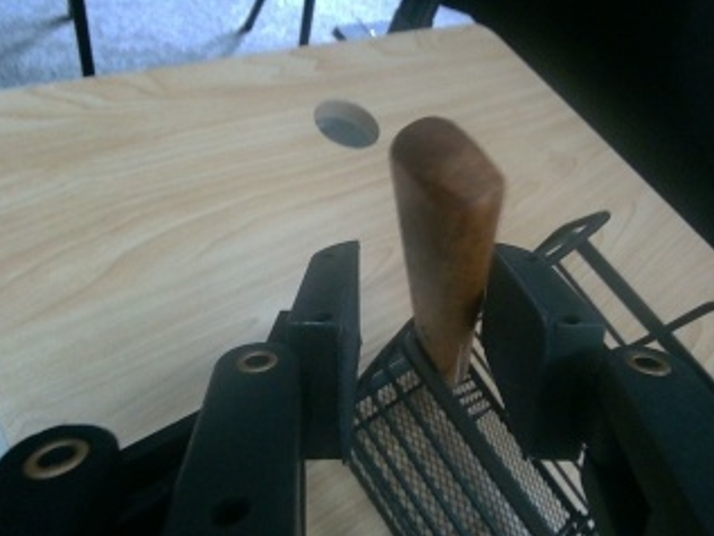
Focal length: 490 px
Q1. How far is the spot at pixel (375, 271) to the spot at pixel (366, 293)? Report lengths in inches.
A1. approx. 0.7 in

Q2. How far is the spot at pixel (23, 34) to the spot at pixel (253, 136)? Report lengths in inches.
A2. approx. 44.0 in

Q3. Does the spot at pixel (375, 271) fall at a range of less than 17 in from the camera?
A3. yes

Q4. If I drew a straight line from the spot at pixel (298, 115) to the spot at pixel (206, 84), how long would it be? Report lengths in inches.
A4. approx. 2.5 in

